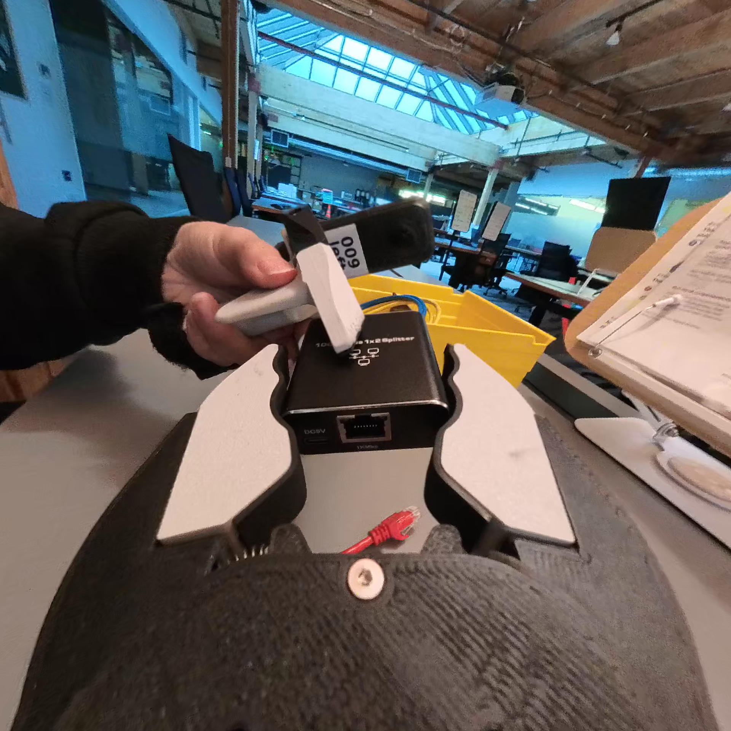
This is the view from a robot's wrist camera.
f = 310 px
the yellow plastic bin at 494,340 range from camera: 35.4 centimeters
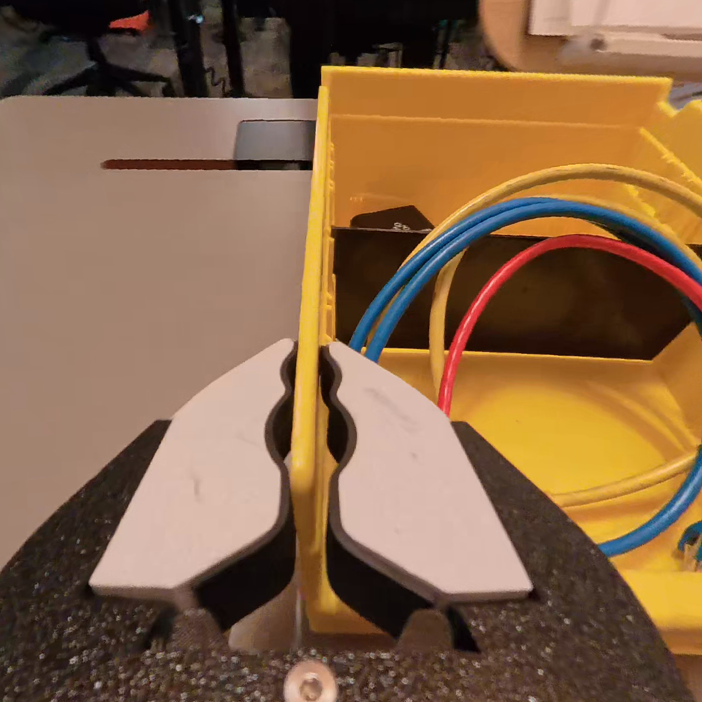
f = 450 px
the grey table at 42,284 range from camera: 28.2 centimeters
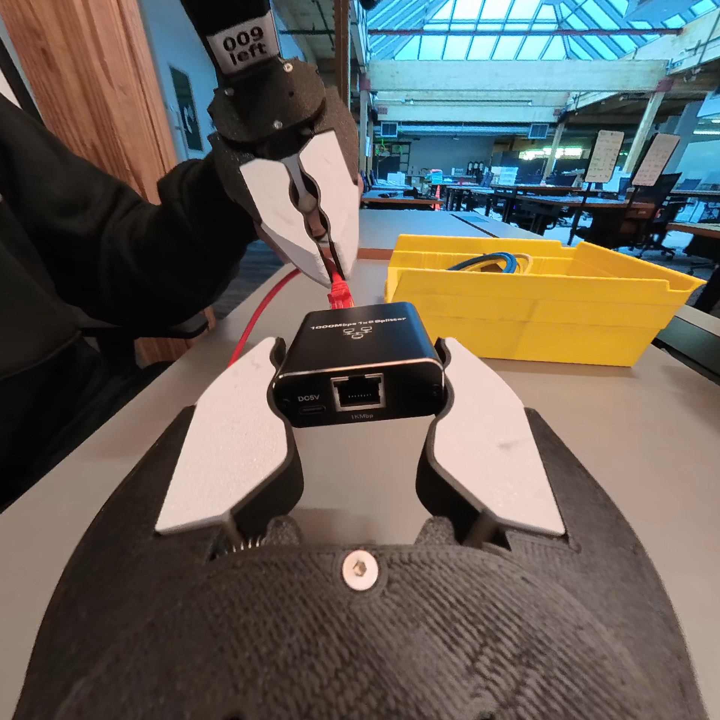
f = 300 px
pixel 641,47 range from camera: 493.2 centimeters
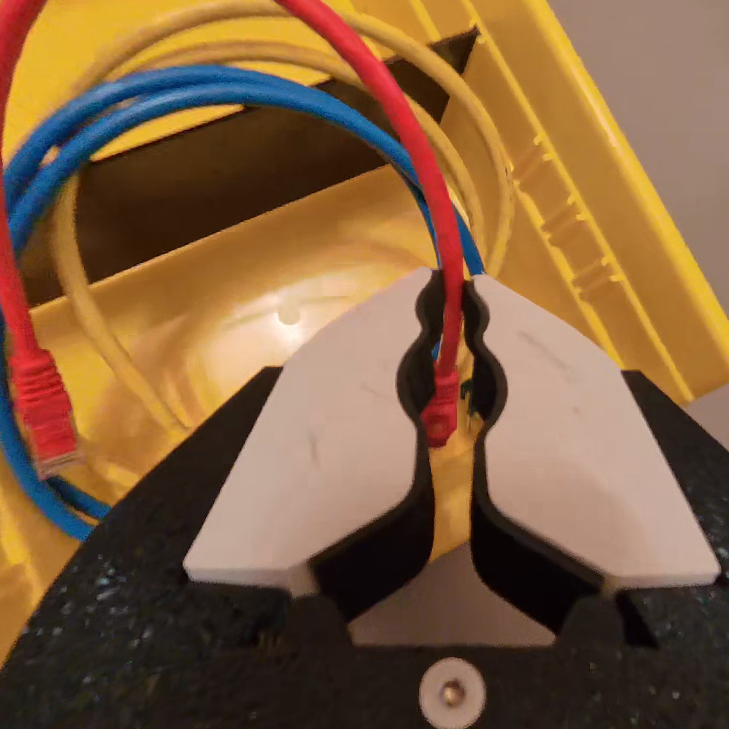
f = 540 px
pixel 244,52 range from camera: 15.4 centimeters
